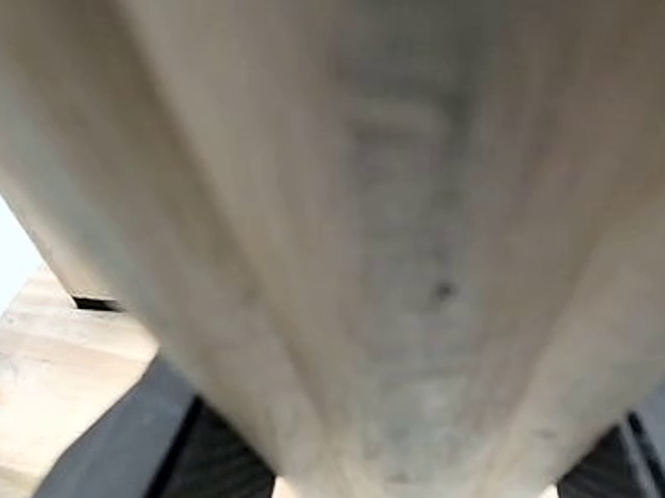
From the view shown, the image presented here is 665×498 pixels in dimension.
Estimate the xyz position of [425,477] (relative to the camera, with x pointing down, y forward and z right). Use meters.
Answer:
(0.030, 0.070, 0.012)

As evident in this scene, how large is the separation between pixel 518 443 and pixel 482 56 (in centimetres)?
4.7

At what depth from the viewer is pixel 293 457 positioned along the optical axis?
72mm

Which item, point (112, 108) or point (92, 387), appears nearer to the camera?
point (112, 108)

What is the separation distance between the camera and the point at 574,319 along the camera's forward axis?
5.1cm

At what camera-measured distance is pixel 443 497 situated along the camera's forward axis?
74 millimetres

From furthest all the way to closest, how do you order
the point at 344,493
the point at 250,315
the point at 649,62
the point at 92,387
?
the point at 92,387
the point at 344,493
the point at 250,315
the point at 649,62

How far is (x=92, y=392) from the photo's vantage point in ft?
0.69

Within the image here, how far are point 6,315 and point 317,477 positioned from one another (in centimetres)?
21.5

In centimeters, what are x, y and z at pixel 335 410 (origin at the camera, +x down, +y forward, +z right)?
(1.9, 6.4, 0.0)

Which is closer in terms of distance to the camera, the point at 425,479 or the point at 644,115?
the point at 644,115

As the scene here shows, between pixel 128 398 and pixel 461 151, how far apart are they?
5.0cm

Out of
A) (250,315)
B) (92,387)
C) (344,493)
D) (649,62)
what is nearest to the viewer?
(649,62)

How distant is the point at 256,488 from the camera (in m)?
0.08

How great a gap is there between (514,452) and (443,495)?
14mm

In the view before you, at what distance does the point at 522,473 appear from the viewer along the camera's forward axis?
6.9cm

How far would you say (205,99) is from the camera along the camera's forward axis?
0.04 m

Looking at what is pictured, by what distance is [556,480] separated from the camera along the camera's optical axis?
2.80 inches

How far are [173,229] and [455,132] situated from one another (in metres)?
0.03

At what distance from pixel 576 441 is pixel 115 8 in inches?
2.53

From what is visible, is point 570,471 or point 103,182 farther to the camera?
point 570,471

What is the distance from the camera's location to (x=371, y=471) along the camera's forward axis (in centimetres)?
7.1

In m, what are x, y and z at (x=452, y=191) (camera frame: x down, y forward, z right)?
(-0.005, 0.043, 0.010)
